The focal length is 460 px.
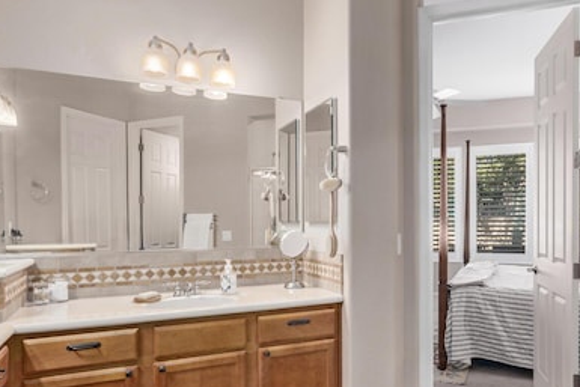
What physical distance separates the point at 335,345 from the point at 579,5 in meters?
2.19

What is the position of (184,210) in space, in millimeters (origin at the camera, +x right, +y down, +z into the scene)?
(-580, 101, 2689)

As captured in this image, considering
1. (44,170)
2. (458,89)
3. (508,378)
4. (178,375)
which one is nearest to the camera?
(178,375)

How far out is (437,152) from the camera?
21.0 ft

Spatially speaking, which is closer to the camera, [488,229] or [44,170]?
[44,170]

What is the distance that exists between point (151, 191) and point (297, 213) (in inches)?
33.0

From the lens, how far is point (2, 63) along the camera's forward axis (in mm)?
2447

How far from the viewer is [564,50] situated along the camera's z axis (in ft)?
8.27

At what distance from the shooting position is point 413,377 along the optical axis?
8.18ft

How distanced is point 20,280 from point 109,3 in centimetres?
147

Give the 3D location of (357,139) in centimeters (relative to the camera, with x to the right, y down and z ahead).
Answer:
(35, -27, 232)

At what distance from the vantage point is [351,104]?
231 centimetres

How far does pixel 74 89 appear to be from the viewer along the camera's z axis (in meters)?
2.53

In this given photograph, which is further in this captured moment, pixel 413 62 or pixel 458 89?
pixel 458 89

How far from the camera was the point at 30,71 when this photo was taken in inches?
97.2

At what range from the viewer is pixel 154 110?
2.68 metres

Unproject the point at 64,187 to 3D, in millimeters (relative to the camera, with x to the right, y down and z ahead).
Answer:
(-1121, -21, 2483)

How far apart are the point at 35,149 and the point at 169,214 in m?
0.70

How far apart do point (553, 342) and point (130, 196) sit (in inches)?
103

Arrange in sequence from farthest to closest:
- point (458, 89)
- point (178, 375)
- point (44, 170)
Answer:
point (458, 89) → point (44, 170) → point (178, 375)

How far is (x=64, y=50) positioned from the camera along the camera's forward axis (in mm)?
2542

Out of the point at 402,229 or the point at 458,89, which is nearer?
the point at 402,229

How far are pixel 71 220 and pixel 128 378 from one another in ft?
3.00
